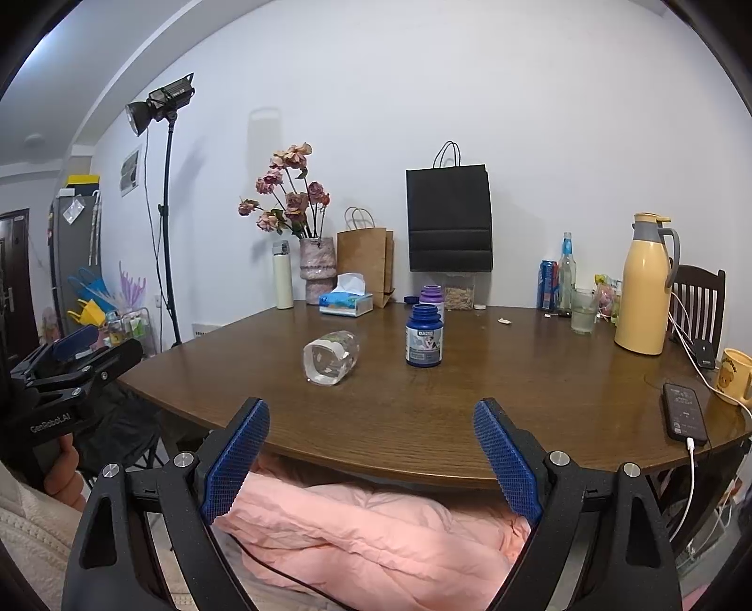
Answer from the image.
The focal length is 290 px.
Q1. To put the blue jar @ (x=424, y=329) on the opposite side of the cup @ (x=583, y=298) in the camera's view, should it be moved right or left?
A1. right

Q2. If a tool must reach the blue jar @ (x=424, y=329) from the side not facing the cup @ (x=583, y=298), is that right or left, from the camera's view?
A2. left

